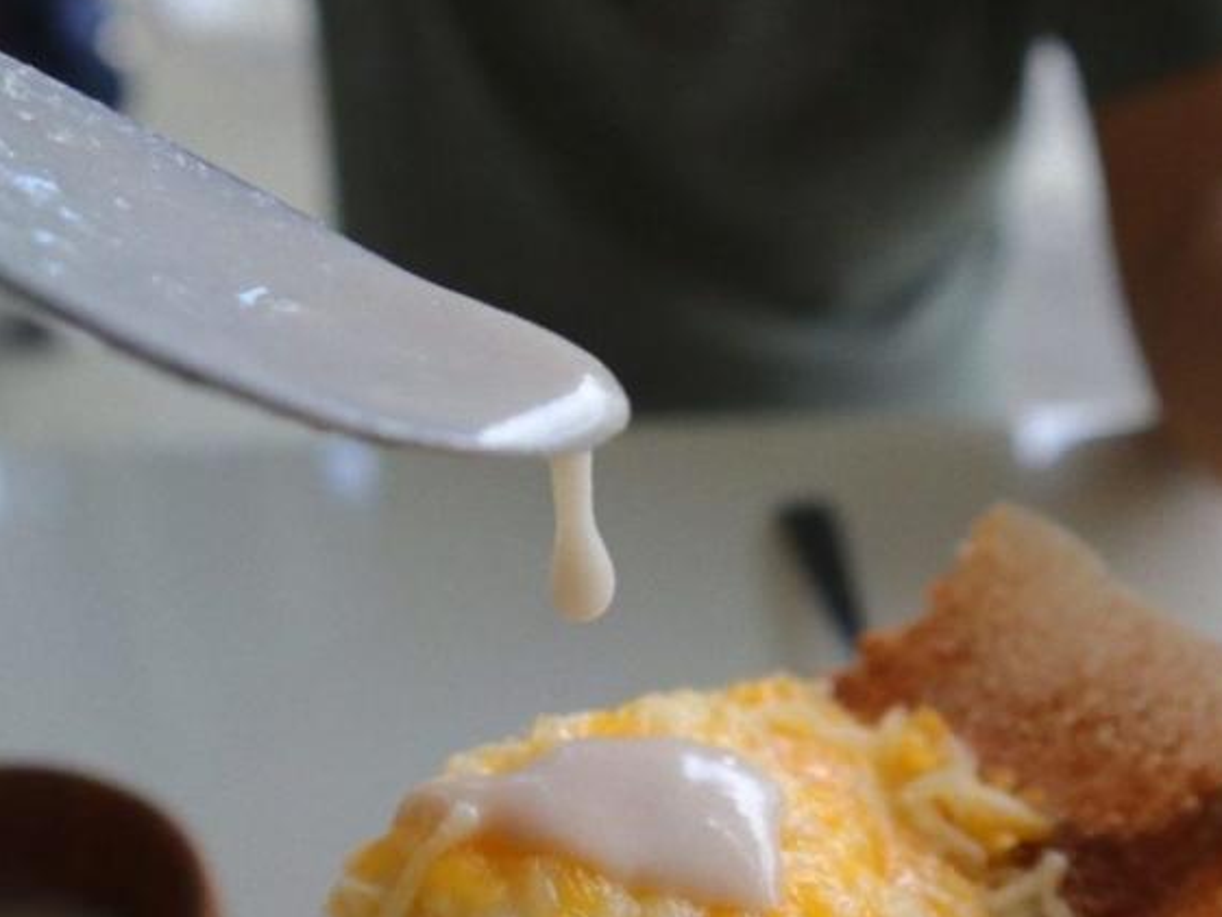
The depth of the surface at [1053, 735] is 189 millimeters.
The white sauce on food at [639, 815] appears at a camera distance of 155 millimeters.
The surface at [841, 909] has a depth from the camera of 158 millimeters.
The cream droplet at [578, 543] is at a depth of 144 millimeters.
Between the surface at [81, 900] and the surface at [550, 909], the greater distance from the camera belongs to the surface at [81, 900].
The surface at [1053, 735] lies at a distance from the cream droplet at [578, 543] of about 65 millimeters.
